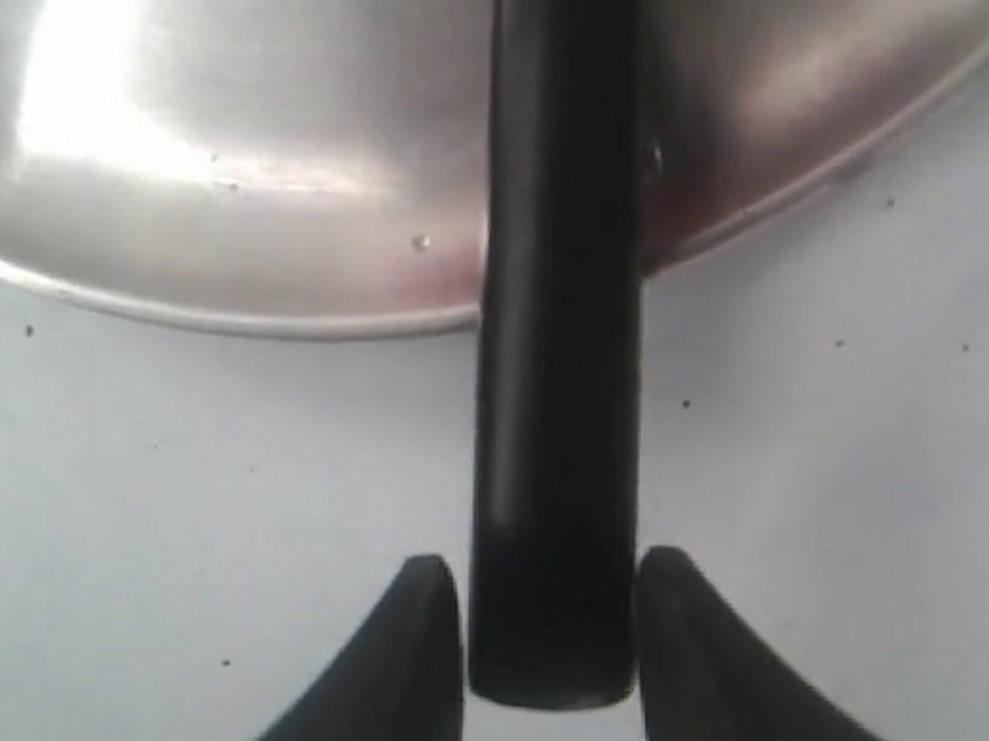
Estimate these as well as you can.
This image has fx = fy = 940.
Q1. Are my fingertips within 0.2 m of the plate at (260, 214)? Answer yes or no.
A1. Yes.

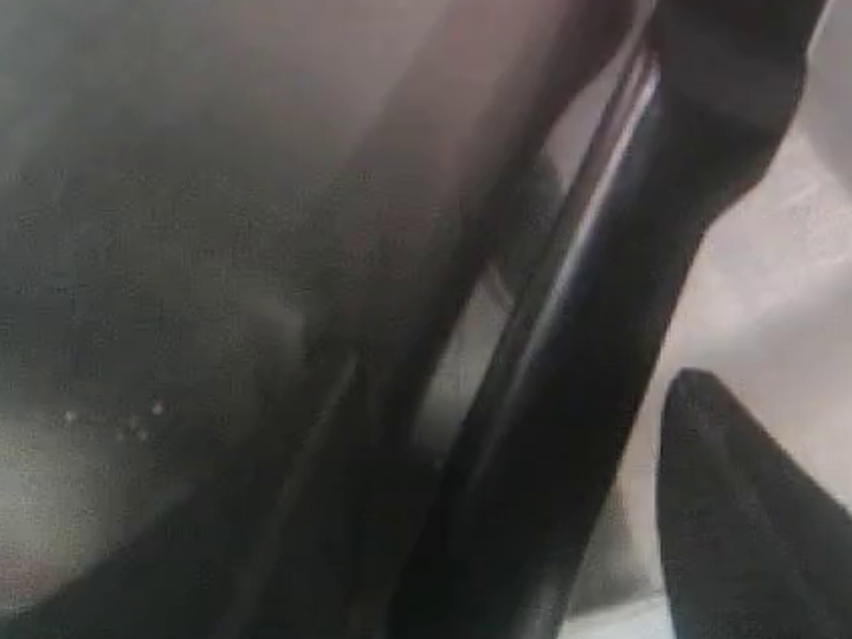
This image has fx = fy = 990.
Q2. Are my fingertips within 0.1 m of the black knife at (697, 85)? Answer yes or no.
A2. Yes.

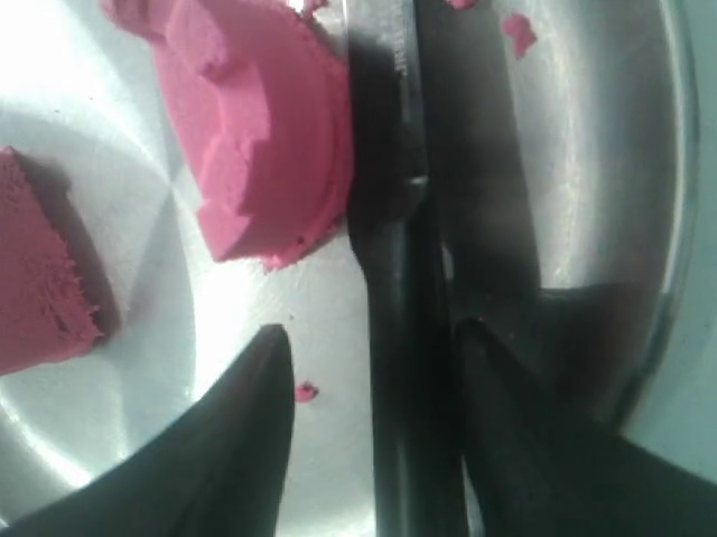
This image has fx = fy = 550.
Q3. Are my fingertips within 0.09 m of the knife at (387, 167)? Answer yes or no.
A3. Yes.

